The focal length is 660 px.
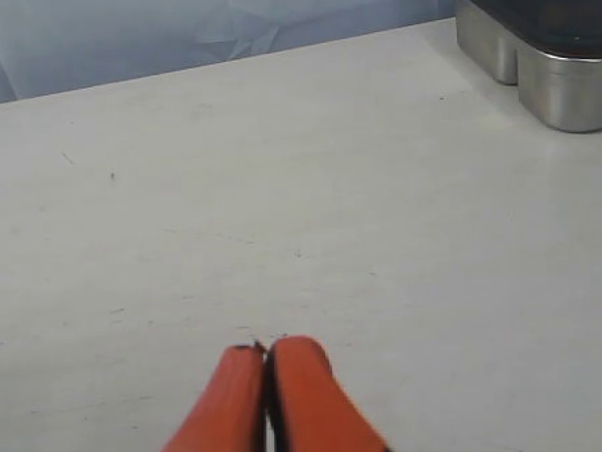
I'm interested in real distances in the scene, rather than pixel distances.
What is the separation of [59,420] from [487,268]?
24.2 centimetres

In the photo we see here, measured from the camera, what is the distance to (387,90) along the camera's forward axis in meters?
0.565

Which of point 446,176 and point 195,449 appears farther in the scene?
point 446,176

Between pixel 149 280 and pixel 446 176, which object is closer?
pixel 149 280

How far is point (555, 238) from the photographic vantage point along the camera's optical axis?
39.8 cm

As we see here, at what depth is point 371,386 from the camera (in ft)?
1.058

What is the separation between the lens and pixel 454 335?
345 mm

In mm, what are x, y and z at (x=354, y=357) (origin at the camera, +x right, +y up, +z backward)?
(27, -66, -339)

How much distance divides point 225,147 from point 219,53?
0.655ft

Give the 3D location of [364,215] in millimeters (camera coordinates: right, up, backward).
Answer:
(41, 7, -432)

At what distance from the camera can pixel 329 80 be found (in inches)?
23.41

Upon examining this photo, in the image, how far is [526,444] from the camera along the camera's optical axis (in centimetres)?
29.4

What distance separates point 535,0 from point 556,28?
0.054 meters

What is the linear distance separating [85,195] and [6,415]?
0.195 meters

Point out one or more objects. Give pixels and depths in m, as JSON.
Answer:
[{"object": "steel lidded container", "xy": [577, 28], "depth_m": 0.448}]

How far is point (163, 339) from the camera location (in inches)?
14.15

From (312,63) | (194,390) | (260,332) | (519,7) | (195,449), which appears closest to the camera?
(195,449)

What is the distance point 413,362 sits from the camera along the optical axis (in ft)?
1.093
